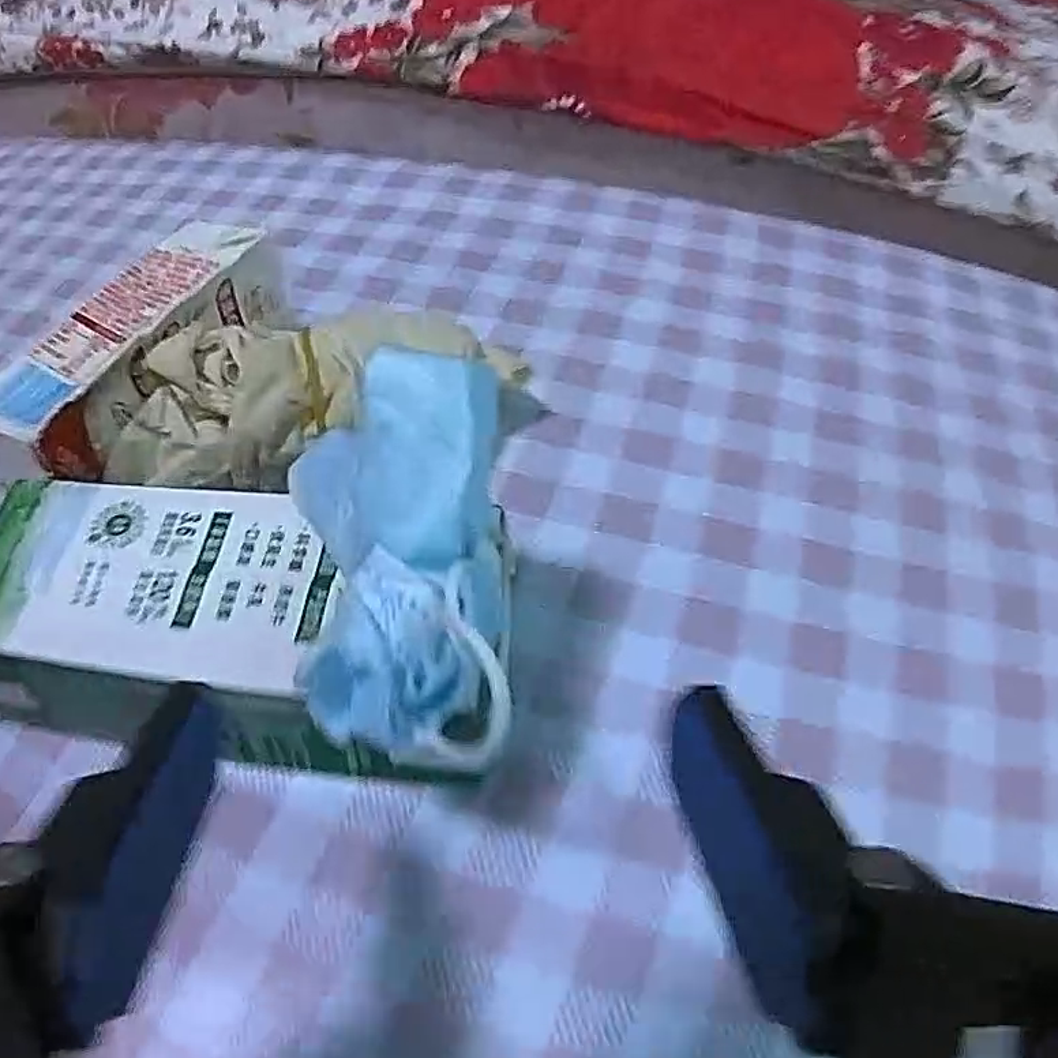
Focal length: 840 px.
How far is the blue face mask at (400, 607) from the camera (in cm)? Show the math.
Real size ≈ 7.0 cm
Edge pixels: (390, 348), (406, 758)
Apparent size = √((406 − 390)² + (758 − 348)²) = 410 px
Distance = focal length × real size / apparent size = 840 × 7.0 / 410 = 14.3 cm
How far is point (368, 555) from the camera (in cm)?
14.0
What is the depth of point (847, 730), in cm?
17.6
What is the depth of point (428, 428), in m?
0.14
